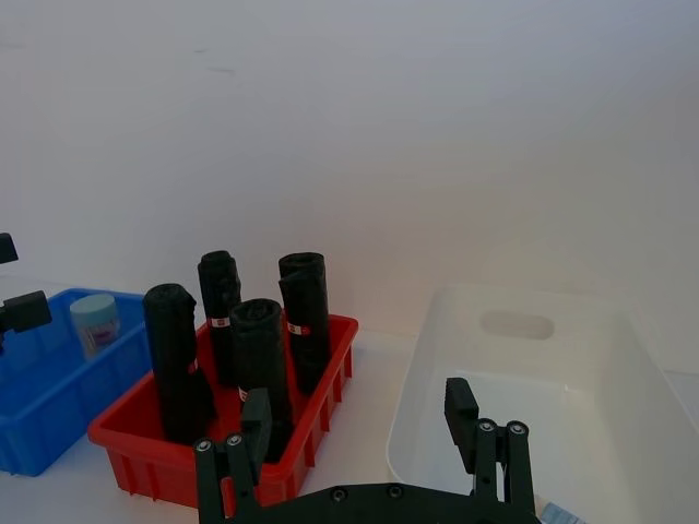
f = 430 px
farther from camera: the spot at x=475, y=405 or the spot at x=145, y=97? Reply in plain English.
From the camera's viewpoint, the farther of the spot at x=475, y=405 and the spot at x=145, y=97 is the spot at x=145, y=97.
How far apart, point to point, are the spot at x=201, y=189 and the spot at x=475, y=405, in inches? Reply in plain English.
Measured in 3D, the distance from the spot at x=201, y=189 to the spot at x=475, y=405 is 22.0in.
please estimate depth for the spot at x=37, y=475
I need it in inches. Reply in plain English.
The depth at the spot at x=37, y=475 is 15.3in.
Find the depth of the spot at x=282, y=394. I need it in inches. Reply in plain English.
The z-distance from the camera to the spot at x=282, y=394 is 14.3in.
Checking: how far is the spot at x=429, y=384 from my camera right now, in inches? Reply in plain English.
The distance from the camera to the spot at x=429, y=384 comes out to 19.3in.
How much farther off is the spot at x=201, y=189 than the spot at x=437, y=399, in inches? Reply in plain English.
Depth-wise, the spot at x=201, y=189 exceeds the spot at x=437, y=399 by 5.8in.
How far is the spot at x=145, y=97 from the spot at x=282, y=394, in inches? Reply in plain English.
The distance separating the spot at x=145, y=97 and the spot at x=282, y=394 is roughly 18.3in.
